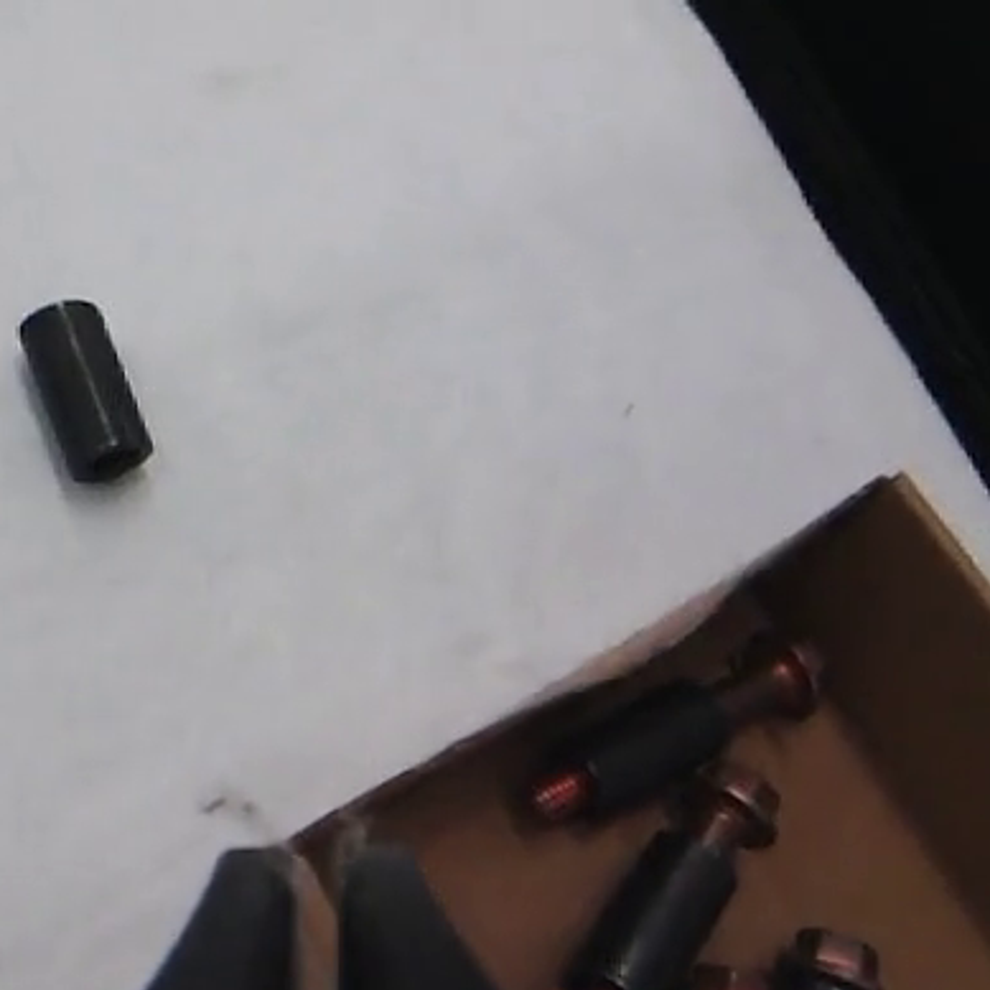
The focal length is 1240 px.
Moving the box at pixel column 986, row 662 the least distance sideways to touch a side border, which border, left or right, would it touch?
Right

Turning the photo upside down by flipping it top to bottom, on which side would the box at pixel column 986, row 662 appear, right or left?
Right

